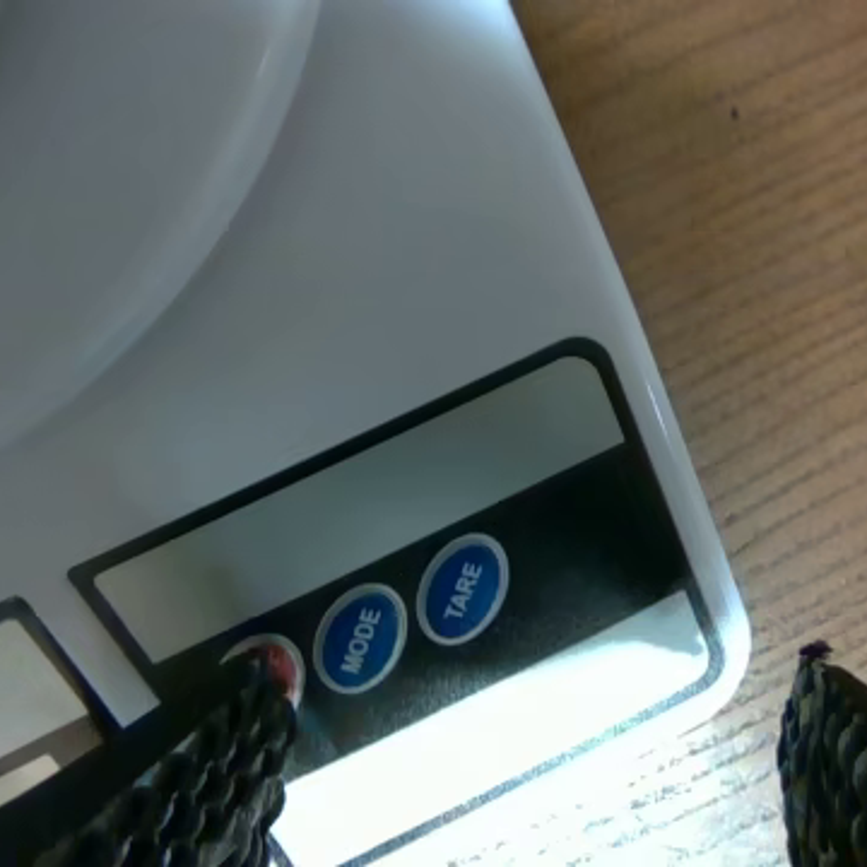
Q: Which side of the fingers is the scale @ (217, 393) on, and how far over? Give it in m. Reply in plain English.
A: The side offset from the fingertips to the scale works out to 0.036 m left.
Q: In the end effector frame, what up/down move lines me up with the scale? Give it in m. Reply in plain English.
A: In the wrist view, the vertical jog that puts the tool tip in line with the scale is 0.038 m up.
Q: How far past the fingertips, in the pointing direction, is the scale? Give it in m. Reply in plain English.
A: The approach-axis offset between the TCP and the scale is 0.010 m.
